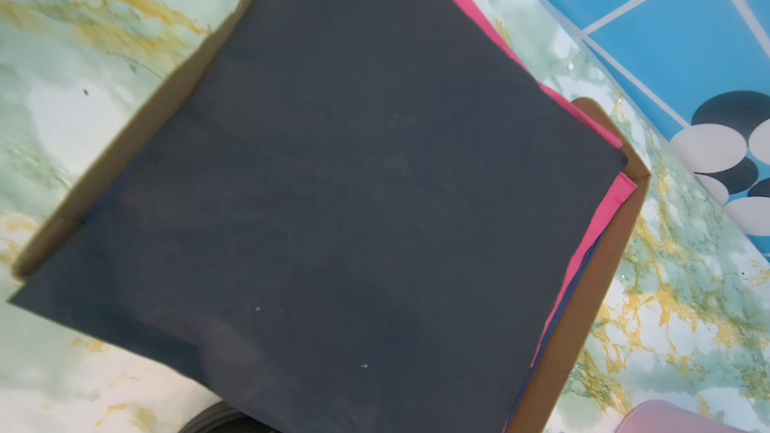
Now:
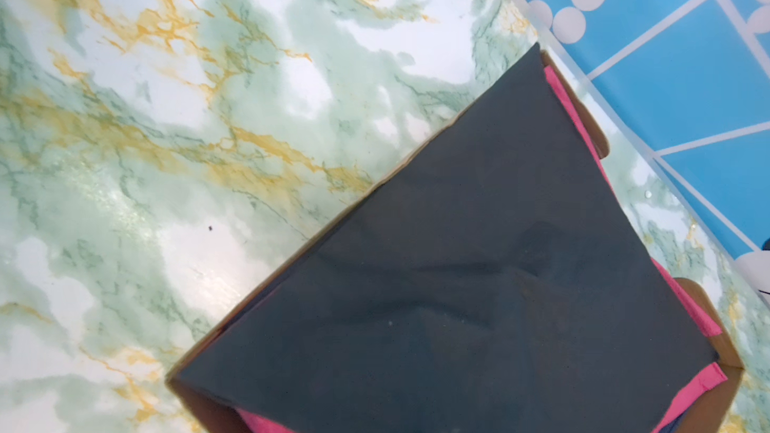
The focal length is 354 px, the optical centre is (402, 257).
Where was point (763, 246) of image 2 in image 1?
[692, 120]
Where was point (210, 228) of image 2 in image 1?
[85, 92]
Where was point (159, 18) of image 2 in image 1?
out of view
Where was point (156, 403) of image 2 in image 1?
hidden
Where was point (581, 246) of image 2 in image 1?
[476, 87]
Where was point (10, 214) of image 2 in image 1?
out of view
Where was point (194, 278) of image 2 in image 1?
[74, 145]
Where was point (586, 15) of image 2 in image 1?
out of view
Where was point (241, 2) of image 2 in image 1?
out of view
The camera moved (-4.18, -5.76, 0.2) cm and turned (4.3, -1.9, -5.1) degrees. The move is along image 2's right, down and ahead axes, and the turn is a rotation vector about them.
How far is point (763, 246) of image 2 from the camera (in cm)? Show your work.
Same point in image 1: (692, 120)
Lens distortion: small, but non-square pixels can throw off triangulation
Depth by eye ≈ 30.6 cm
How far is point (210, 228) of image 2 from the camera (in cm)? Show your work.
Same point in image 1: (85, 92)
Lens distortion: small, but non-square pixels can throw off triangulation
Depth by eye ≈ 17.2 cm
